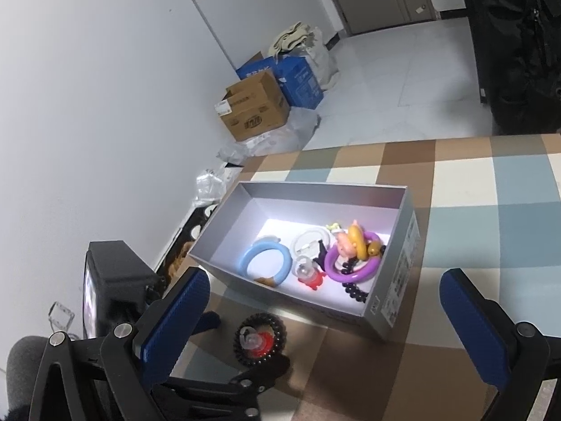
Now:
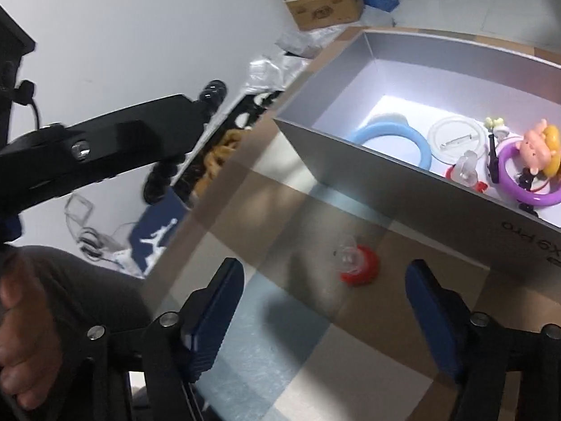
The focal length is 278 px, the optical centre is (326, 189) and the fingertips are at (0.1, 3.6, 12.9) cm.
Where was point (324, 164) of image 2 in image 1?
[226, 279]
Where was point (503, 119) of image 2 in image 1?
[338, 224]
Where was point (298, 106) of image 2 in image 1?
[200, 246]
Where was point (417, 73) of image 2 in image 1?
[278, 204]
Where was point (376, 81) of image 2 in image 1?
[258, 212]
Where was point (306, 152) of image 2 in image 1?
[212, 273]
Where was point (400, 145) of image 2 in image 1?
[273, 256]
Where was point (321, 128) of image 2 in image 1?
[217, 259]
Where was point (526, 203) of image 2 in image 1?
[346, 282]
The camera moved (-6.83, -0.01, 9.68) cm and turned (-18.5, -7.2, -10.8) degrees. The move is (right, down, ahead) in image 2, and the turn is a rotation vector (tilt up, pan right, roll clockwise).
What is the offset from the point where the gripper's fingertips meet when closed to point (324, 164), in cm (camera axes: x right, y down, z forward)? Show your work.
Match in image 1: (226, 279)
Lens distortion: too large to triangulate
Estimated depth ~ 15.1 cm
Right of the camera = (x - centre x) * depth / focal length = (324 - 326) * 15.1 / 278 = -0.1 cm
Down from the camera = (y - centre y) * depth / focal length = (164 - 189) * 15.1 / 278 = -1.4 cm
From the fingertips = (right, down, depth) - fingertips = (-0.1, -1.4, 15.1) - (0.1, 3.6, 12.9) = (-0.2, -5.0, 2.2) cm
Would the fingertips close on that exact spot? no
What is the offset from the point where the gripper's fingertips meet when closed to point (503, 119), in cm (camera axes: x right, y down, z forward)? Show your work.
Match in image 1: (338, 224)
Lens distortion: too large to triangulate
Estimated depth ~ 14.6 cm
Right of the camera ~ 11.3 cm
Down from the camera ~ -4.5 cm
From the fingertips = (right, down, depth) - fingertips = (11.3, -4.5, 14.6) - (0.1, 3.6, 12.9) = (11.2, -8.1, 1.7) cm
Would the fingertips close on that exact spot? no
